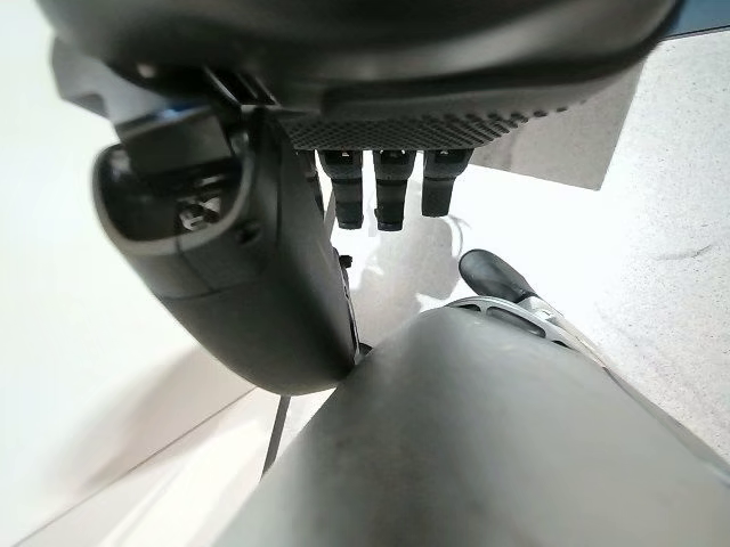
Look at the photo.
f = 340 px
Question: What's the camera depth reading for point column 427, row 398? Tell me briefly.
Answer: Estimated at 0.077 meters.

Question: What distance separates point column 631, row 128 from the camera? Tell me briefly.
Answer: Estimated at 0.548 meters.

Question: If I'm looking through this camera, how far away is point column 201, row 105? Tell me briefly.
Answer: Roughly 0.050 meters from the viewpoint.

